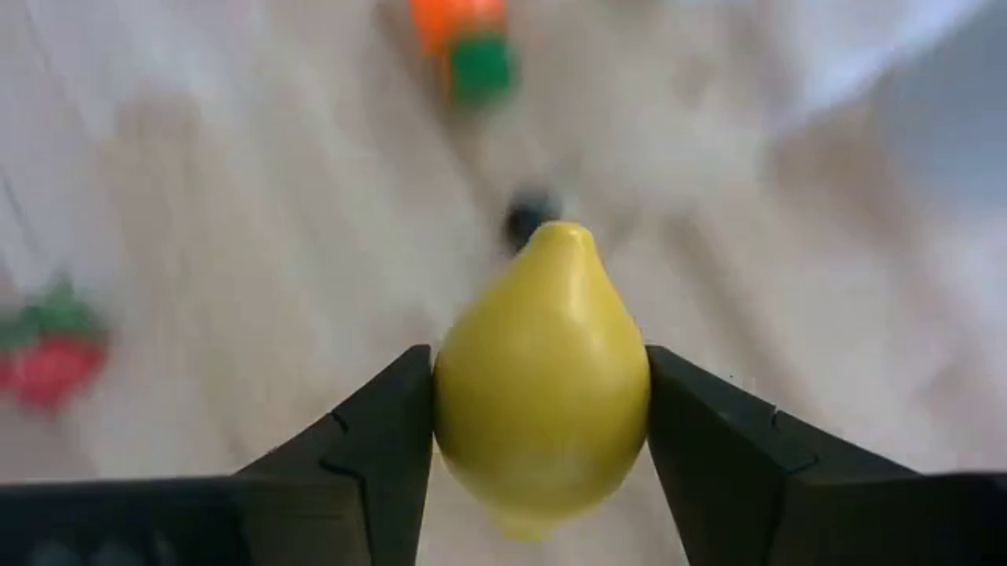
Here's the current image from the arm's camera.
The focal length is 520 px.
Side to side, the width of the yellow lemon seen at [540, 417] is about 0.041m.
